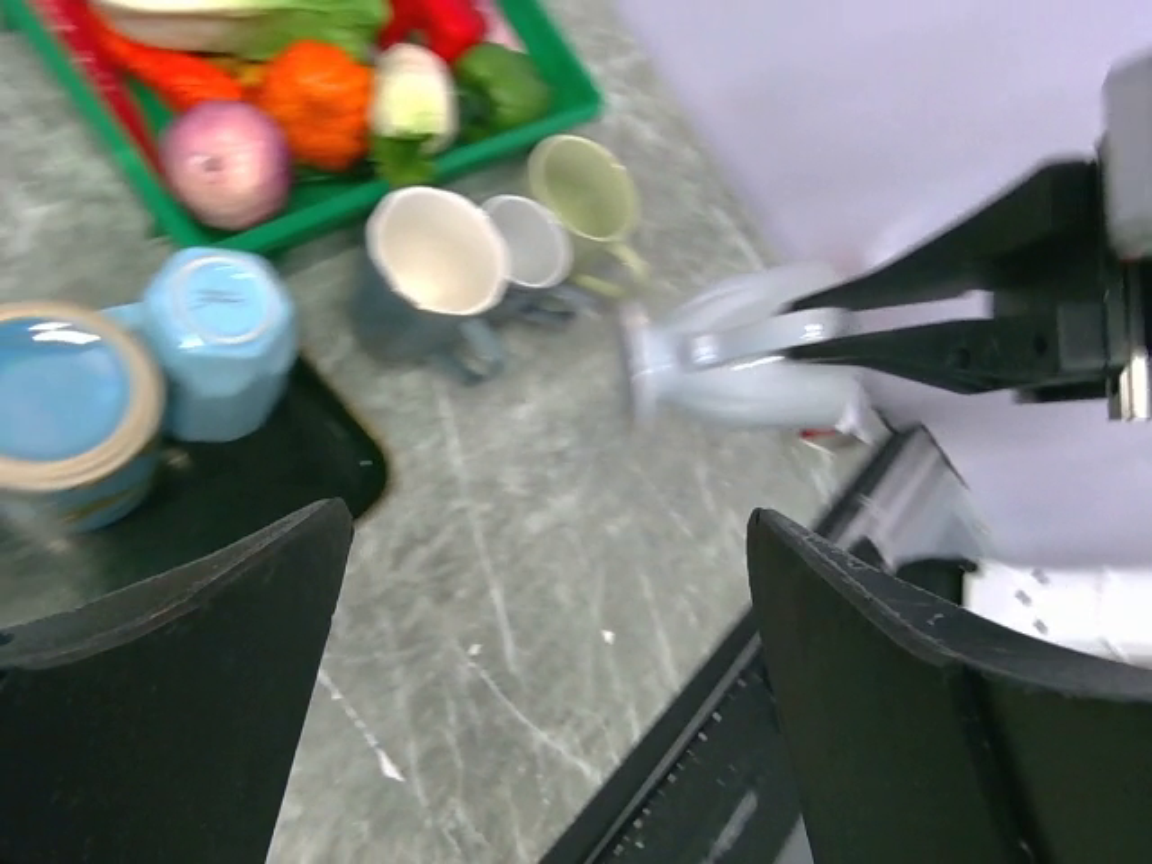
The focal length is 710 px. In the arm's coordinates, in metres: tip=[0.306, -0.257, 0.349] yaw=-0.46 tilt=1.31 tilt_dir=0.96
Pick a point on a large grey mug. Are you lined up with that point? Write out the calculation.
Large grey mug: pixel (434, 265)
Spot straight below the gripper: (283, 647)
Offset right in the picture ≈ 0.034 m
Offset up in the picture ≈ 0.219 m
Picture right, in the arm's axes = (cos(yaw), sin(yaw)) = (cos(-0.46), sin(-0.46)) = (0.896, -0.444)
Picture up, in the arm's axes = (-sin(yaw), cos(yaw)) = (0.444, 0.896)
Move = offset right × picture right + offset up × picture up = 0.034 × (0.896, -0.444) + 0.219 × (0.444, 0.896) = (0.128, 0.181) m
Goal = tip + move = (0.306, -0.257) + (0.128, 0.181) = (0.434, -0.076) m
Distance to move = √(0.128² + 0.181²) = 0.222 m
Lined up (within 0.02 m)? 0.222 ≥ 0.02, so no
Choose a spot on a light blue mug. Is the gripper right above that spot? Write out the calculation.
Light blue mug: pixel (213, 315)
Spot straight below the gripper: (283, 647)
Offset right in the picture ≈ -0.075 m
Offset up in the picture ≈ 0.139 m
Picture right, in the arm's axes = (cos(yaw), sin(yaw)) = (cos(-0.46), sin(-0.46)) = (0.896, -0.444)
Picture up, in the arm's axes = (-sin(yaw), cos(yaw)) = (0.444, 0.896)
Move = offset right × picture right + offset up × picture up = -0.075 × (0.896, -0.444) + 0.139 × (0.444, 0.896) = (-0.005, 0.158) m
Goal = tip + move = (0.306, -0.257) + (-0.005, 0.158) = (0.301, -0.099) m
Distance to move = √((-0.005)² + 0.158²) = 0.158 m
Lined up (within 0.02 m)? 0.158 ≥ 0.02, so no
